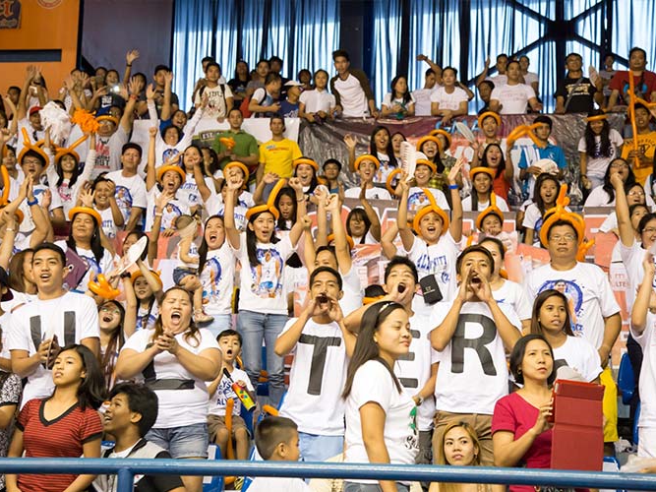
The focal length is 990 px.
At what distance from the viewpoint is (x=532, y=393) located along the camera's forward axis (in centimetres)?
469

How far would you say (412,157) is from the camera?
8352 millimetres

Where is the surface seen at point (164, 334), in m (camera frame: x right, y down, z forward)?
(-0.84, 0.45, 5.09)

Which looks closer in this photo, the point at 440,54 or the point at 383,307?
the point at 383,307

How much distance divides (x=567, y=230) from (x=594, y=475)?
12.6 feet

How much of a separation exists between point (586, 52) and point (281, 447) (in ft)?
43.8

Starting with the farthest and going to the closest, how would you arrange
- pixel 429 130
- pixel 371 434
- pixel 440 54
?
1. pixel 440 54
2. pixel 429 130
3. pixel 371 434

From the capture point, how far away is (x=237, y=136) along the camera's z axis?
11.9 meters

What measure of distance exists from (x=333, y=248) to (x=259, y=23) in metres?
11.3

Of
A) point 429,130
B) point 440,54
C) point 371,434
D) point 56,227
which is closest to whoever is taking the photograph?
point 371,434

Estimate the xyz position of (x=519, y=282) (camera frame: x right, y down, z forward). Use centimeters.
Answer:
(156, 30, 806)

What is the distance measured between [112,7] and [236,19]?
2276 mm

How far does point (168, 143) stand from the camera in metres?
11.6

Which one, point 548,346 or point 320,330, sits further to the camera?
point 320,330

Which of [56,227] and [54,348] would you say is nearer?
[54,348]

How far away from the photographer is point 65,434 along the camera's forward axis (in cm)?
474

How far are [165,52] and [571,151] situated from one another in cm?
886

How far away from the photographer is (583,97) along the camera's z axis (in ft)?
40.7

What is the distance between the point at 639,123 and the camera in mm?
11049

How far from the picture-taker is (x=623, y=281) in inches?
323

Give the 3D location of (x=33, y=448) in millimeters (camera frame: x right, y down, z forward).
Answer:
(-1419, 975, 4769)

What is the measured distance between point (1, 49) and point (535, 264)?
1073 centimetres

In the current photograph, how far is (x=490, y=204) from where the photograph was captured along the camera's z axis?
9649 mm
